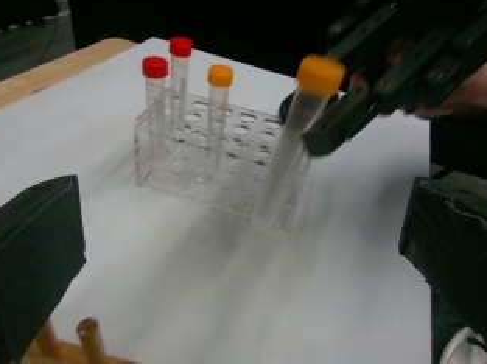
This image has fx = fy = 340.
the orange cap at (x=321, y=72) grip opening	20 mm
camera-to-orange cap at (x=321, y=72) distance	153 mm
